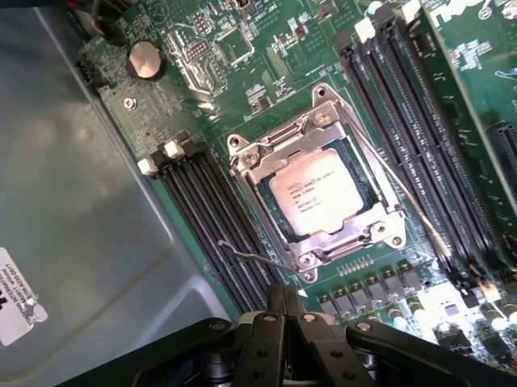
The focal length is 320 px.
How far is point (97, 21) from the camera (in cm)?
16.2
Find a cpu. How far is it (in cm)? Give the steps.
Location: (317, 192)
Edge pixels: (296, 159), (338, 230)
Size in the image = √((338 − 296)² + (230 − 159)²) = 82 px
Actual size ≈ 4.7 cm
Distance from the camera = focal length × actual size ÷ size in the image = 320 × 4.7 ÷ 82 = 18.3 cm
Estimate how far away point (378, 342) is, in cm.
9.2
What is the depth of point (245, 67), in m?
0.177
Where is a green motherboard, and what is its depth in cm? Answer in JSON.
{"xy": [266, 47], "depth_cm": 17.2}
